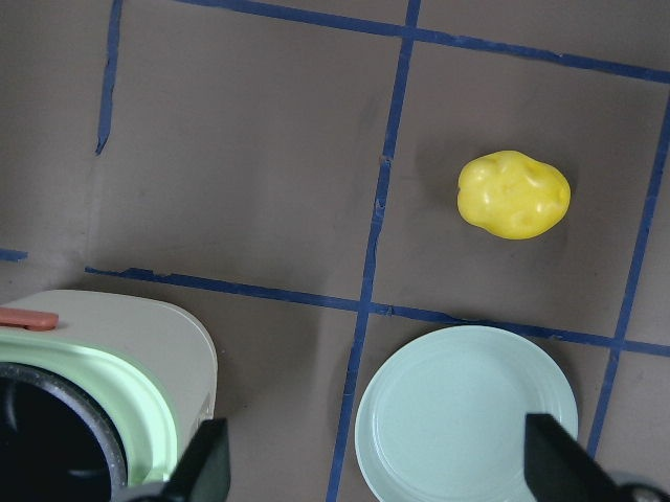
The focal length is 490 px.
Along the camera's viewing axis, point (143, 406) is 27.4 cm out.
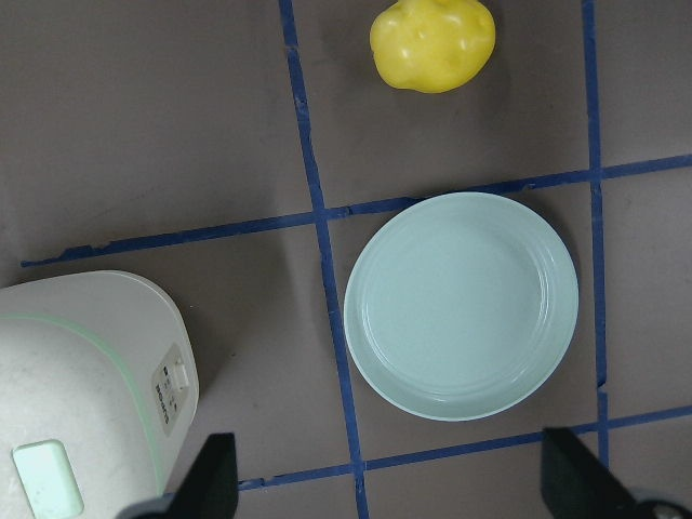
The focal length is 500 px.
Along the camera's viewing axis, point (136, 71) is 39.4 cm out.
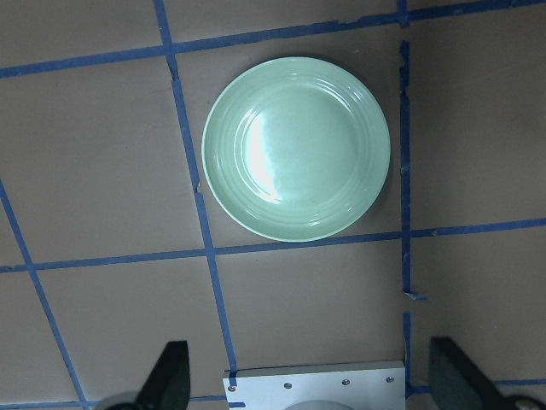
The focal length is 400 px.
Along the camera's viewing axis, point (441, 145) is 43.2 cm out.
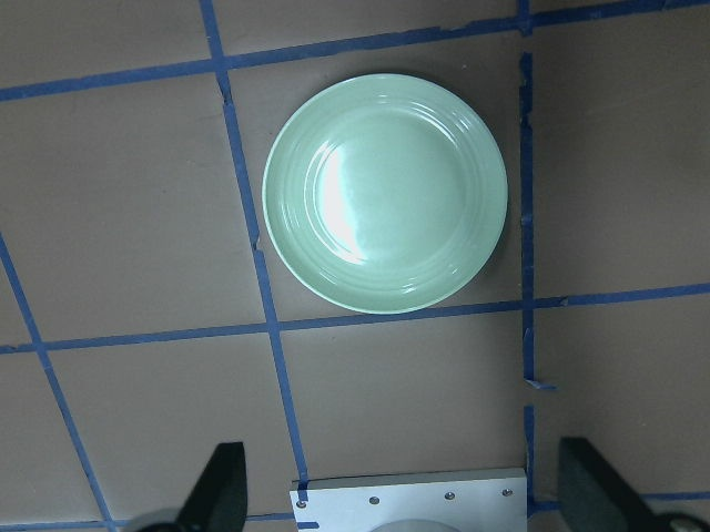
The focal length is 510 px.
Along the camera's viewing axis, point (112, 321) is 50.3 cm out.
